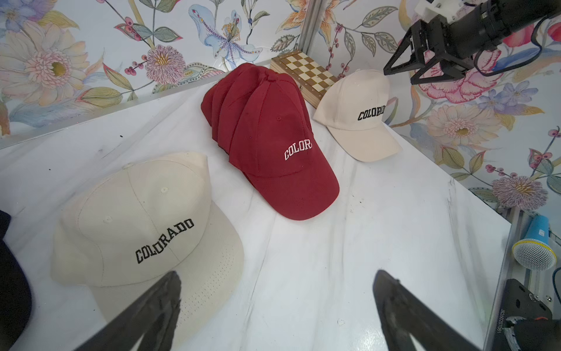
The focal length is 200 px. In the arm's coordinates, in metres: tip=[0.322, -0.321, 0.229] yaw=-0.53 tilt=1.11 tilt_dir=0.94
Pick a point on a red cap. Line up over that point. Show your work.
Red cap: pixel (275, 152)
Spot straight below the gripper: (246, 309)
Error right in the picture ~ 0.024 m
Error up in the picture ~ 0.197 m
Picture right, in the arm's axes = (cos(yaw), sin(yaw)) = (cos(-0.53), sin(-0.53)) = (0.863, -0.506)
Picture up, in the arm's axes = (-sin(yaw), cos(yaw)) = (0.506, 0.863)
Move = error right * picture right + error up * picture up = 0.024 * (0.863, -0.506) + 0.197 * (0.506, 0.863) = (0.120, 0.158) m
Goal = tip + move = (0.322, -0.321) + (0.120, 0.158) = (0.442, -0.163) m
Distance to move = sqrt(0.120**2 + 0.158**2) = 0.198 m
Lined up before moving (within 0.02 m)? 0.198 >= 0.02, so no
